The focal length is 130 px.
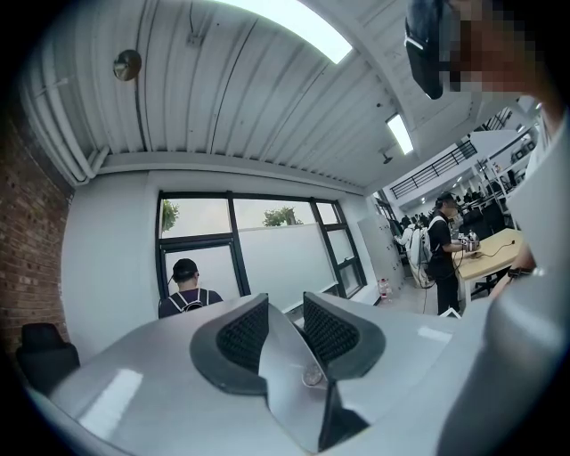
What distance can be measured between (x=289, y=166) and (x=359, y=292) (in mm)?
2884

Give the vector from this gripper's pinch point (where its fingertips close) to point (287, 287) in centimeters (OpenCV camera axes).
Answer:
(2.8, 81.2, 175.0)

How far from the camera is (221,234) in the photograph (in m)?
1.593

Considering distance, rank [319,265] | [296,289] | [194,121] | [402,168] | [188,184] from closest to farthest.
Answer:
[194,121], [188,184], [296,289], [319,265], [402,168]

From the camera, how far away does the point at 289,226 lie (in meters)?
2.292

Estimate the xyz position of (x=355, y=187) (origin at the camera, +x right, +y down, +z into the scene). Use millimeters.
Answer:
(2019, -1152, 3481)

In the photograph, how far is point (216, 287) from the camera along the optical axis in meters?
1.379

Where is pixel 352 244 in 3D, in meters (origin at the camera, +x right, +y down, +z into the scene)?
(1.628, 0.402, 3.032)

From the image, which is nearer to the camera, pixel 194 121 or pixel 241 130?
pixel 194 121

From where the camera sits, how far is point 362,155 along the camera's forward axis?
2.263 meters

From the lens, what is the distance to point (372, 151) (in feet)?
7.153

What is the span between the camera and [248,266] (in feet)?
5.520

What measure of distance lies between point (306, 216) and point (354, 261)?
1606 mm

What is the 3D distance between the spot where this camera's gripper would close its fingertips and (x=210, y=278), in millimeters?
1620

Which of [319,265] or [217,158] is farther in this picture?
[319,265]

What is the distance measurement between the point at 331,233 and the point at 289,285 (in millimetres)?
1498

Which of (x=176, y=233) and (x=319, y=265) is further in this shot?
(x=319, y=265)

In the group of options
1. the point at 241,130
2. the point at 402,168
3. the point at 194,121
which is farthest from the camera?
the point at 402,168

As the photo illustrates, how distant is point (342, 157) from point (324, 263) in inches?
79.48

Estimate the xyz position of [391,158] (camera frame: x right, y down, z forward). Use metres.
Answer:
(1.903, -1.249, 1.868)

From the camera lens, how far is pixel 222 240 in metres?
1.576

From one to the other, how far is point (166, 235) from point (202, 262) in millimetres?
548

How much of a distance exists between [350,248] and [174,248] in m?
3.330

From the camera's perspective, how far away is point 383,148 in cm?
210.7

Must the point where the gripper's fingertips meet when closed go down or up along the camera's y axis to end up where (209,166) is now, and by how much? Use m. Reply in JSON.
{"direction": "up", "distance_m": 0.811}

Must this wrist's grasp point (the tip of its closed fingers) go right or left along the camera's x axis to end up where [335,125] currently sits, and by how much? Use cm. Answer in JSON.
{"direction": "right", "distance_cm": 68.7}

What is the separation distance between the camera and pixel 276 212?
2.281 m
